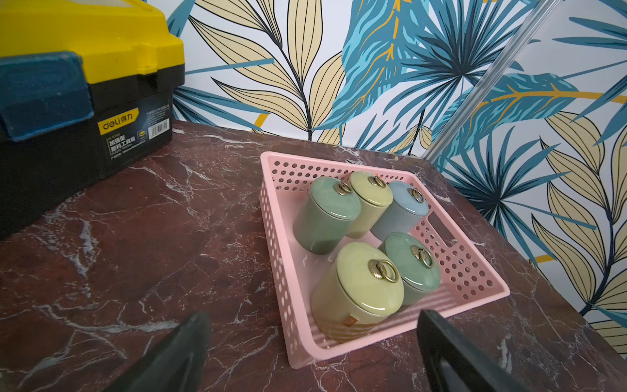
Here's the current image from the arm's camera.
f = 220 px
**Question:** How long is the olive-green tea canister at [329, 211], measured along its longest visible side? (in metres) Round it. Tell me briefly.
**Answer:** Maybe 0.11 m.

**Question:** Which one is farther, camera-wise: the olive-green tea canister at [329, 211] or the blue canister at [408, 208]? Tell me briefly.
**Answer:** That would be the blue canister.

**Question:** open gripper how much for the olive-green tea canister at [329, 211]? (in metres) Round it. Tell me briefly.
**Answer:** Looks like 0.07 m.

